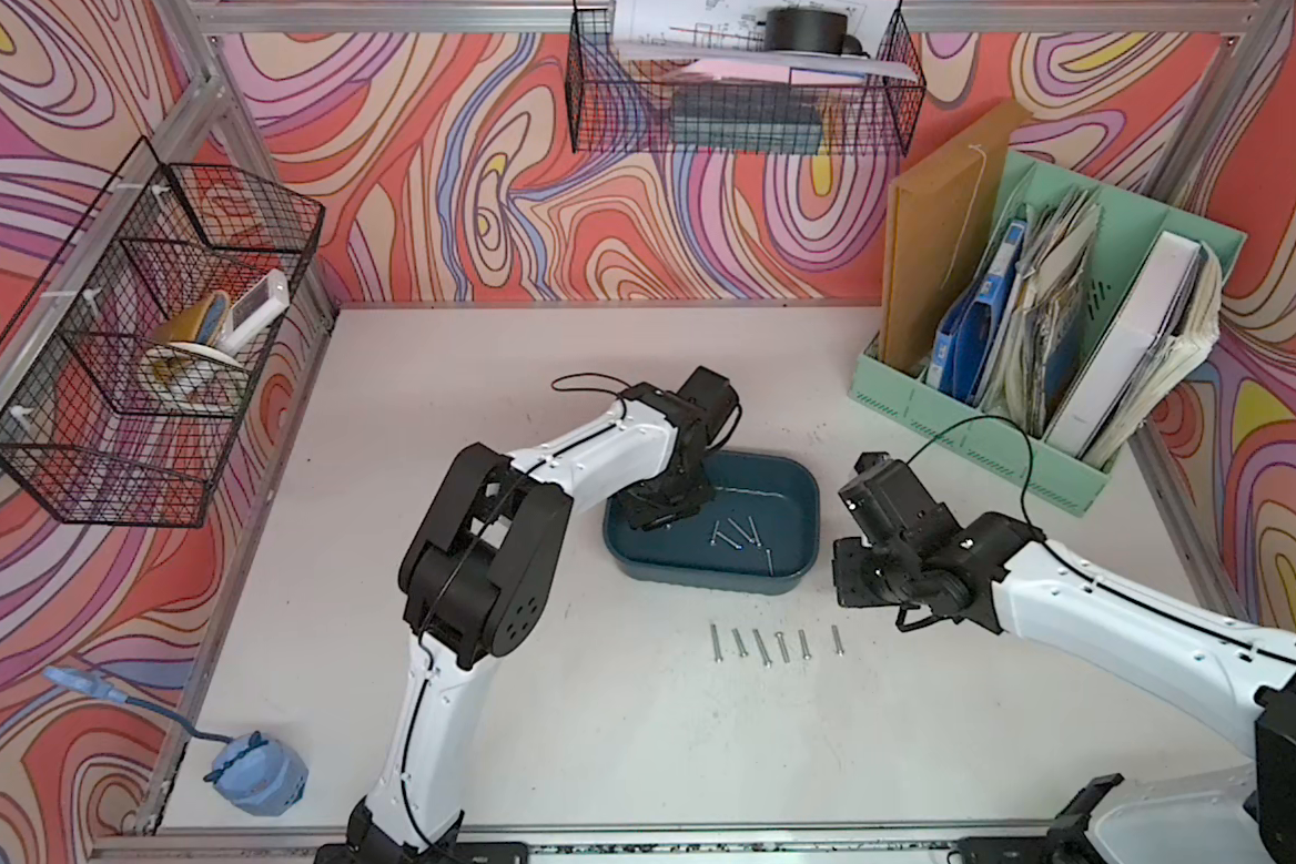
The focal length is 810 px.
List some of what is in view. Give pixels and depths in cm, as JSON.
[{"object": "green file organizer box", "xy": [1046, 324], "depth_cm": 91.0}, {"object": "white binder", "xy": [1160, 292], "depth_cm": 87.3}, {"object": "brown cardboard folder", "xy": [935, 213], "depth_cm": 88.6}, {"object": "stack of papers in organizer", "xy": [1057, 230], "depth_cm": 95.0}, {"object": "blue folder", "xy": [963, 345], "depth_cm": 99.4}]
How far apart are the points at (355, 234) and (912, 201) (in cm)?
77.0
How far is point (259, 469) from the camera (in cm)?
108.7
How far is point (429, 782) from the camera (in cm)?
61.7
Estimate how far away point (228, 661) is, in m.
0.902
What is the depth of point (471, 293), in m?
1.255
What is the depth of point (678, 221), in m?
1.164
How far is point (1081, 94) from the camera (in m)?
1.013
